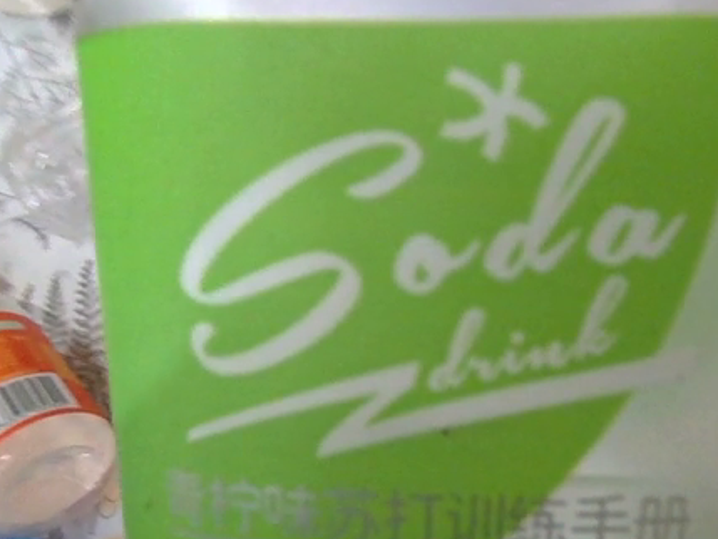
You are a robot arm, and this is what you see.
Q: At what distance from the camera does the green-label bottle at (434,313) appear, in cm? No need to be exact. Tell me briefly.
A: 4 centimetres or so.
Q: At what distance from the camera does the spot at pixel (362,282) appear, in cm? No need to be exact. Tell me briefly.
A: The spot at pixel (362,282) sits about 4 centimetres away.
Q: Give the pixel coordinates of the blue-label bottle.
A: I'd need a view that shows the blue-label bottle, and this one doesn't.
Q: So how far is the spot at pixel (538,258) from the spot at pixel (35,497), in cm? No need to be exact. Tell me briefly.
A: Around 29 centimetres.
